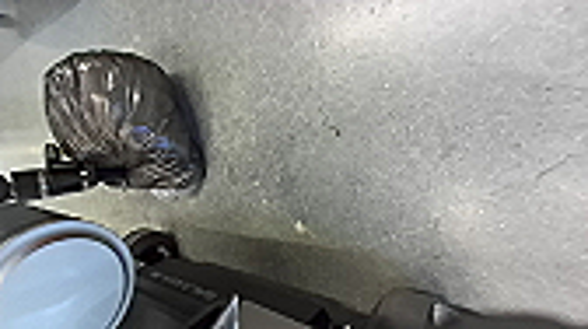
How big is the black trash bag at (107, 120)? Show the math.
Actual size ≈ 25.0 cm
Opposite edges: (50, 120), (190, 120)
Size in pixels = 190 - 50 = 140 px
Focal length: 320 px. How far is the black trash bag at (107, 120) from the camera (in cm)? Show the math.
Depth = focal length * actual size / size in pixels = 320 * 25.0 / 140 = 57.1 cm
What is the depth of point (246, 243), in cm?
60.5
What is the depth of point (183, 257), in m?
0.731
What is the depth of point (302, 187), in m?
0.513
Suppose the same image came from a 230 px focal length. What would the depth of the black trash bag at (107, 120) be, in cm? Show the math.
Depth = focal length * actual size / size in pixels = 230 * 25.0 / 140 = 41.1 cm
